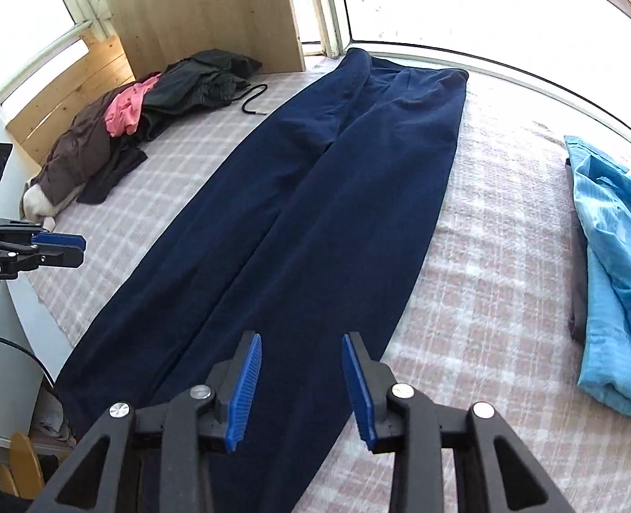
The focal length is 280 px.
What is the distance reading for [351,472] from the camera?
0.436 ft

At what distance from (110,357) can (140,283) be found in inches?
3.17

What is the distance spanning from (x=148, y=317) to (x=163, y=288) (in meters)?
0.031

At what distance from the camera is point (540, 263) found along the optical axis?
18.2 centimetres

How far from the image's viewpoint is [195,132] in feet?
1.265

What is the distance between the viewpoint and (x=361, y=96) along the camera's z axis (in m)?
0.331

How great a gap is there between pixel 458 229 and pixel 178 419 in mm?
228

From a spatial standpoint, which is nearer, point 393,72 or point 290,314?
point 290,314

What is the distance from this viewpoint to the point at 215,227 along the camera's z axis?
25.5cm

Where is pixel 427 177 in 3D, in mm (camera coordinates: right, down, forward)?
(104, -74, 239)

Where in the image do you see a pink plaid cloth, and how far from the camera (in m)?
(495,282), 0.183 m

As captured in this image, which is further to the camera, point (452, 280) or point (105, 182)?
point (105, 182)

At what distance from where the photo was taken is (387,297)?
188mm

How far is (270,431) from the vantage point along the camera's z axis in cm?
15.1

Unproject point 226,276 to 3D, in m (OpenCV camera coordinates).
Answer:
(-0.073, 0.016, 0.223)

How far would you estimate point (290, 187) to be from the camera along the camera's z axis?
26.1cm

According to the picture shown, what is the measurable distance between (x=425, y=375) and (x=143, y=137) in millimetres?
548

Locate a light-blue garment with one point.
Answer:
[622,282]
